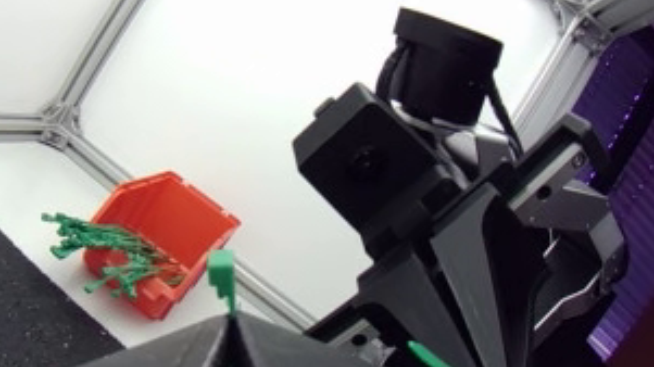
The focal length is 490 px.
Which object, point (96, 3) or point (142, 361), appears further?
point (96, 3)

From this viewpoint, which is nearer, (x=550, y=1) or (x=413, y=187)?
(x=413, y=187)

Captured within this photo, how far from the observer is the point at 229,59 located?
0.842m

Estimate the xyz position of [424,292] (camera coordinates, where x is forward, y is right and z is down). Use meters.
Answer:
(0.168, 0.035, 0.037)

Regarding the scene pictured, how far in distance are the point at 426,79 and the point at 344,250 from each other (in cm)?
62.8

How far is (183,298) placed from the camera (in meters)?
0.664

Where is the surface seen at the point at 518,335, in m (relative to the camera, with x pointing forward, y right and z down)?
(0.156, 0.068, 0.051)

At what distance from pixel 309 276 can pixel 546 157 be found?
0.706 m

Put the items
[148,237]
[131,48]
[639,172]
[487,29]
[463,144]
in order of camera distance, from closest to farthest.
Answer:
[463,144]
[148,237]
[487,29]
[131,48]
[639,172]

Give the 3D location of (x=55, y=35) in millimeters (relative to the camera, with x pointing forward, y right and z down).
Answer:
(735, -462, -264)

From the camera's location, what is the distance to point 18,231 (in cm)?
53.5

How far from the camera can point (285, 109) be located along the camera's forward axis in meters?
0.842

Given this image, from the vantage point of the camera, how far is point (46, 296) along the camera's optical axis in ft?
1.504

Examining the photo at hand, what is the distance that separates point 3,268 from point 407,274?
461 millimetres

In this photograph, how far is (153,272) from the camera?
0.543 m

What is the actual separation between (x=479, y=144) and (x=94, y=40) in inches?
31.53

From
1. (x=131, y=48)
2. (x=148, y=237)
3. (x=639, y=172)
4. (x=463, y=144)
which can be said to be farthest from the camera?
(x=639, y=172)

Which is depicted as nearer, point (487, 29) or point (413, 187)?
point (413, 187)

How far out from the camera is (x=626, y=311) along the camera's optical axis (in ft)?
7.652

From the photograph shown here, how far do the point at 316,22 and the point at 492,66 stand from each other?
2.015 feet

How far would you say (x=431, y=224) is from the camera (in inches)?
7.66

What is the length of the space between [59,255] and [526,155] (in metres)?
0.457

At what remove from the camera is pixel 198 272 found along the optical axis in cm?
60.1
